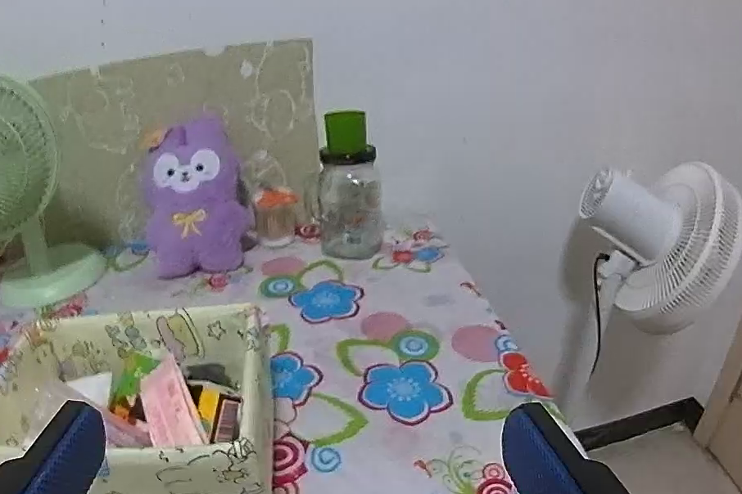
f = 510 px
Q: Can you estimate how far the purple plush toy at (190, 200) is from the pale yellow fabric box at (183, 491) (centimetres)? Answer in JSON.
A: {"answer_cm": 43.4}
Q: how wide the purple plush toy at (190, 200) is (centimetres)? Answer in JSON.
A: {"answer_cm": 12.5}
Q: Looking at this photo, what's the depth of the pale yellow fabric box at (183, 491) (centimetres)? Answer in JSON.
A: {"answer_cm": 26.5}
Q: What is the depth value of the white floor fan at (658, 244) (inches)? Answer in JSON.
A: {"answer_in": 24.5}
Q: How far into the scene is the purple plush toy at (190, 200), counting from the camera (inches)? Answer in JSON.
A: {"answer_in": 25.0}
